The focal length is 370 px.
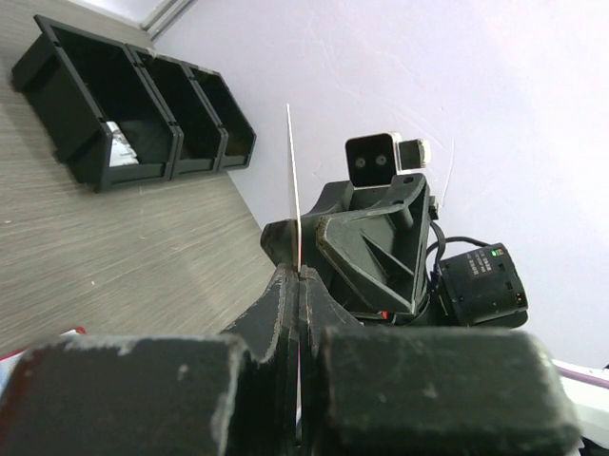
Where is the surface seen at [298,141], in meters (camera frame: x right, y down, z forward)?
(-0.014, -0.169, 0.707)

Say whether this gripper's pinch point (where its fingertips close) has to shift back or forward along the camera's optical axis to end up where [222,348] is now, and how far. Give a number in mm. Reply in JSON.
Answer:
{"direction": "back", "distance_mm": 116}

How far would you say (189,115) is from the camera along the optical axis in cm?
60.0

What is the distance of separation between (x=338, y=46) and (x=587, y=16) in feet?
1.205

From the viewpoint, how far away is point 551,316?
618mm

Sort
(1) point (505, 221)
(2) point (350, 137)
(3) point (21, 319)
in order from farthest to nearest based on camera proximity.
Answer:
(2) point (350, 137) → (1) point (505, 221) → (3) point (21, 319)

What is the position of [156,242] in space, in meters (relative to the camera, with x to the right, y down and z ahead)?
(-0.189, 0.016, 0.472)

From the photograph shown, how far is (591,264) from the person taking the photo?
0.584 metres

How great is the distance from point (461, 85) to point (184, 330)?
0.554m

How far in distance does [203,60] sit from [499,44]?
53.2 cm

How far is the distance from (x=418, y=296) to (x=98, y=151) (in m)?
0.351

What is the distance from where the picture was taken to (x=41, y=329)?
31.1cm

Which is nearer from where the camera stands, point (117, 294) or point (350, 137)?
point (117, 294)

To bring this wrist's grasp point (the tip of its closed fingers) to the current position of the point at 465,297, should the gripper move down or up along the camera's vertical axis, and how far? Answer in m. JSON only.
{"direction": "down", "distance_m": 0.033}

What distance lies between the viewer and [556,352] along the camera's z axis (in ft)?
2.053

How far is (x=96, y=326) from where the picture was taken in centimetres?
35.2

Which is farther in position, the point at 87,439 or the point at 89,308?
the point at 89,308

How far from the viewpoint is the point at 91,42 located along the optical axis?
43.1cm

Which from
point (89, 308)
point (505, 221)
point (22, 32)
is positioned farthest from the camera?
point (505, 221)

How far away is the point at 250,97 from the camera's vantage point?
0.721 m

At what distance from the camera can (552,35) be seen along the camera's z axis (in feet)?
1.790

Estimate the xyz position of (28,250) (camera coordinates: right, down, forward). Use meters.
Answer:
(-0.250, 0.018, 0.333)

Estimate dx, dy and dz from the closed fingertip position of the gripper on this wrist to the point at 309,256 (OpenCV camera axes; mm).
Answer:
(6, -3, 61)

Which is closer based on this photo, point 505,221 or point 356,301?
point 356,301

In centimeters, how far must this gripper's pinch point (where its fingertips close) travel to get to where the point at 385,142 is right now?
18.2

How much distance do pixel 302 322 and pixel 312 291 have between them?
0.075ft

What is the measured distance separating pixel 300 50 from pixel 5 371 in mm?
627
